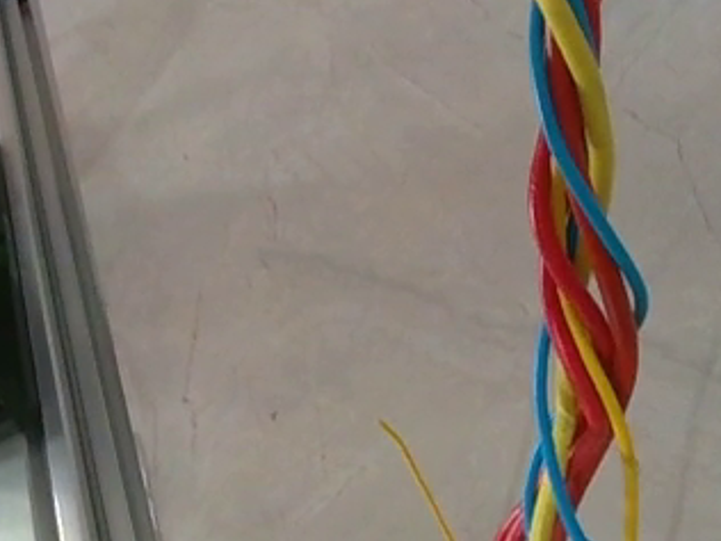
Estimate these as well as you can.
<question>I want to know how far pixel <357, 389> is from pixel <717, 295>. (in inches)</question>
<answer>4.9 in.</answer>
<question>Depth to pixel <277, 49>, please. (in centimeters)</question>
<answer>45.7 cm.</answer>
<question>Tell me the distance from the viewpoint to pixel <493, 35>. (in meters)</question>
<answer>0.424 m.</answer>
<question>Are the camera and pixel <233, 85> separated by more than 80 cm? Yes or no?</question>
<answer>No.</answer>
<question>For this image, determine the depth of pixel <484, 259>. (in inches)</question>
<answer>13.7 in.</answer>
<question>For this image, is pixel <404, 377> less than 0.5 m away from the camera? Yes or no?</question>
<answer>Yes.</answer>
